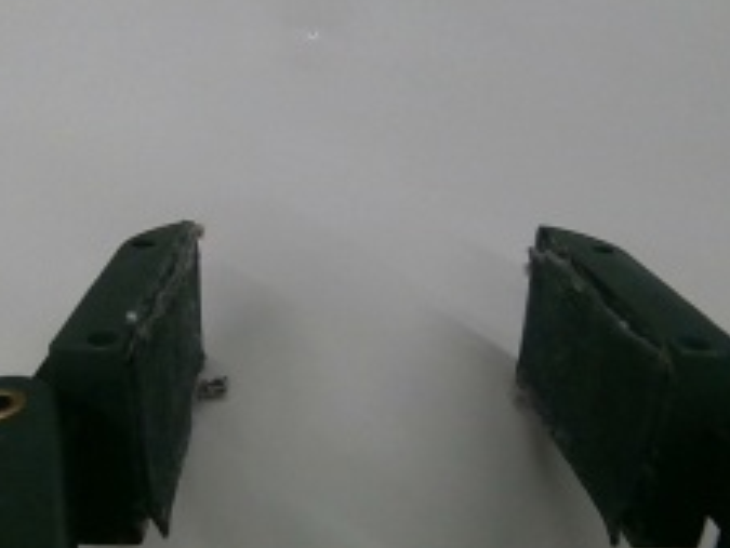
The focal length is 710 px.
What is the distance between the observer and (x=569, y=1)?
7.25 inches

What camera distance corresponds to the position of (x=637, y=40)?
0.575 feet

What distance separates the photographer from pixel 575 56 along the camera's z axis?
170 mm

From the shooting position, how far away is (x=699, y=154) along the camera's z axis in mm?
150

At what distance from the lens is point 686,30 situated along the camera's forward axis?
18.0 centimetres

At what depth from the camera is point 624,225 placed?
0.136 meters

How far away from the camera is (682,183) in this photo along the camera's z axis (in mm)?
145

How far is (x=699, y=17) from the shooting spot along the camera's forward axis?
0.184 meters
